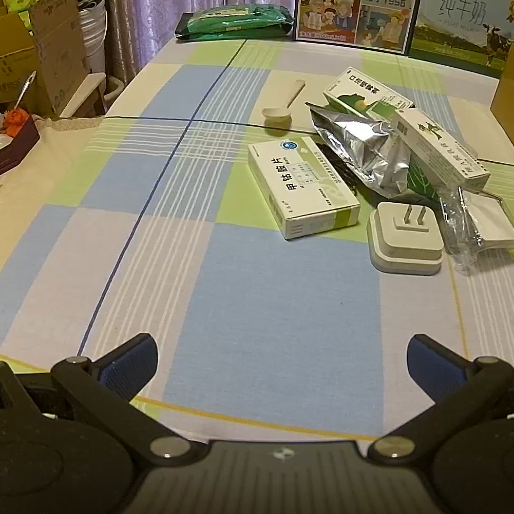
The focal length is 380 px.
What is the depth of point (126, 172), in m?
0.391
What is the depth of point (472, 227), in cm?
31.1
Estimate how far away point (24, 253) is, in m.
0.307
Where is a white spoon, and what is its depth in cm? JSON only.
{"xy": [278, 114], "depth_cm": 44.6}
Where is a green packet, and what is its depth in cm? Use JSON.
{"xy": [235, 21], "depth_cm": 62.5}
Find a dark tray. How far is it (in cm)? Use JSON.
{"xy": [0, 163], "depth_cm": 78.3}
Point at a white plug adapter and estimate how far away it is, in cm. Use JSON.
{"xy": [406, 236], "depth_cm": 31.2}
